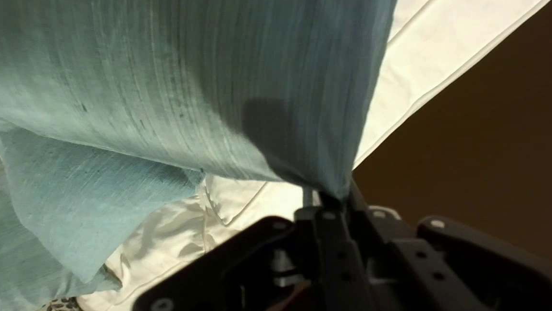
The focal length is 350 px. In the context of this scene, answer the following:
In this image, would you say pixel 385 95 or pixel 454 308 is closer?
pixel 454 308

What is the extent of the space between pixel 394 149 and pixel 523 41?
0.665 feet

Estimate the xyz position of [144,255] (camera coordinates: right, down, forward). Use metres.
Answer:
(-0.235, 0.180, 0.624)

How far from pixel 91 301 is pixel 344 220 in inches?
35.49

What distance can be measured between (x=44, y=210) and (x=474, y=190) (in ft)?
1.908

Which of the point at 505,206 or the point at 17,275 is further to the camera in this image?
the point at 17,275

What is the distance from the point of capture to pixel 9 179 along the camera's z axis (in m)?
0.481

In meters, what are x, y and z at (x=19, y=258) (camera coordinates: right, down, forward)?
(-0.523, 0.211, 0.705)

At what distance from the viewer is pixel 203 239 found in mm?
555

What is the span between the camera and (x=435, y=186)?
518mm

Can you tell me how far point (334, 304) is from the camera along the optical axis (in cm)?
7.5

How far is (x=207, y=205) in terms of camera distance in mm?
533

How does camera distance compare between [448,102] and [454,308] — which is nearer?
[454,308]

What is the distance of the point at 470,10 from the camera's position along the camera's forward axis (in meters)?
0.390

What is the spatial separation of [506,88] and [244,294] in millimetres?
471

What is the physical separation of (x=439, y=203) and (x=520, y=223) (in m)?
0.097

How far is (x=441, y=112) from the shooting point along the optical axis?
490 mm

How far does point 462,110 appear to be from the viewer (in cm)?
47.8

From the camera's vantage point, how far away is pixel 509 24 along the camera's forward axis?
0.409 m

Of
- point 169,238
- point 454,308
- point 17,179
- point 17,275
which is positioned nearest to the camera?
point 454,308

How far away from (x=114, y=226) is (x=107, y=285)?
1.130 feet

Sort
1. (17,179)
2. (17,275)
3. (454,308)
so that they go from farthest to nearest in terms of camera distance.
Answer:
(17,275) > (17,179) > (454,308)

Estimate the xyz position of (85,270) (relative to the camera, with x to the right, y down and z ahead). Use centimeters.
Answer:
(-32.2, 19.5, 58.5)
